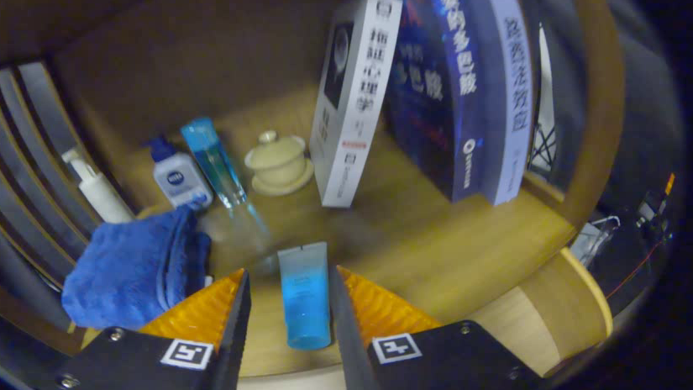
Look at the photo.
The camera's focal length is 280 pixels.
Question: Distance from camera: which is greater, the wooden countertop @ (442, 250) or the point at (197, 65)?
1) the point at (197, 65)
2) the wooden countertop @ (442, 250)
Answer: 1

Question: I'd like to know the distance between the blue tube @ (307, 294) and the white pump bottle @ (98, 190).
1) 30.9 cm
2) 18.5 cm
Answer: 1

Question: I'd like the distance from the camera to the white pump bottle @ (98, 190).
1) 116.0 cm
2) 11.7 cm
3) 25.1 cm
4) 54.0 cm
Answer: 3

